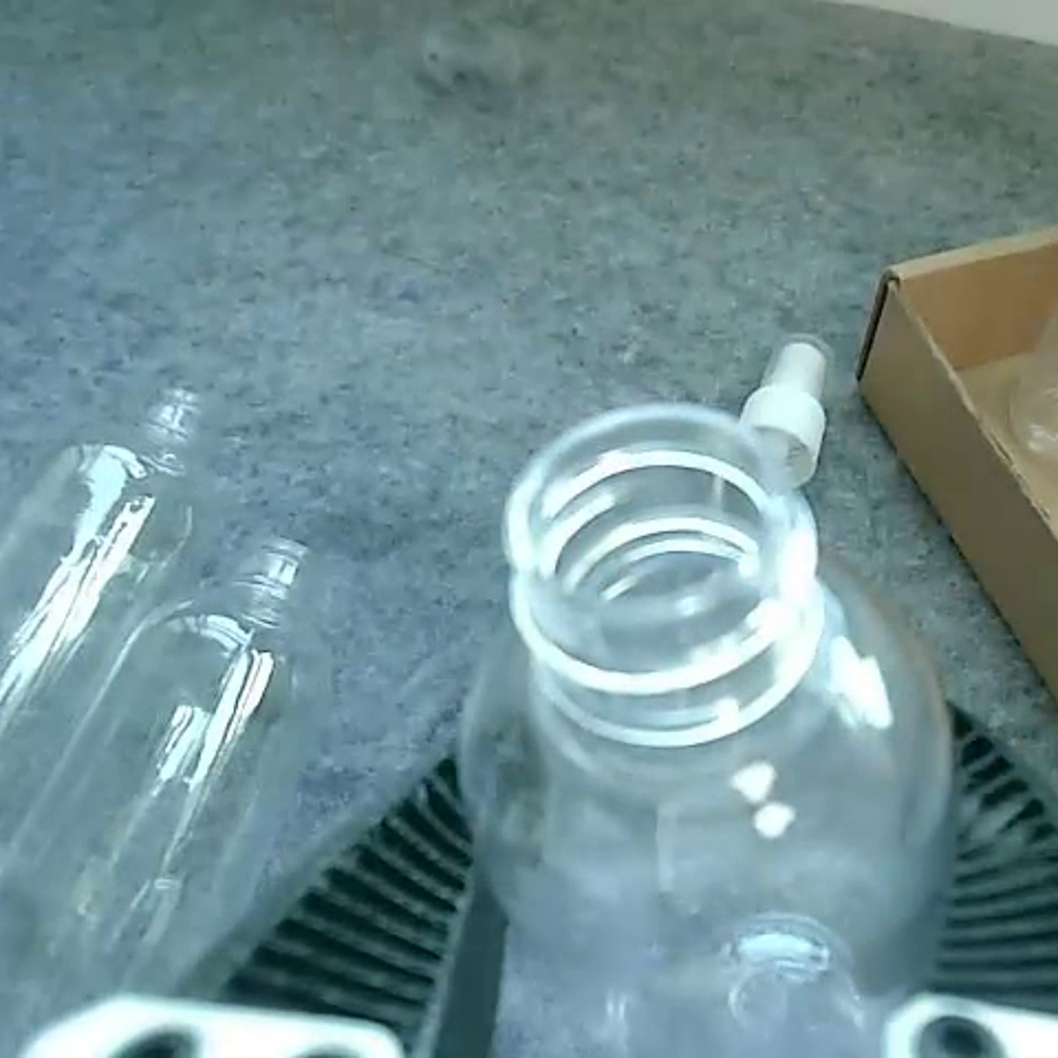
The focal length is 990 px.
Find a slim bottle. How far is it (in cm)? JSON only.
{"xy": [144, 843], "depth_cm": 20.5}
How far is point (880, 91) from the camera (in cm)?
37.8
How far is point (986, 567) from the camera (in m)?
0.238
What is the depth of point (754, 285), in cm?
31.2
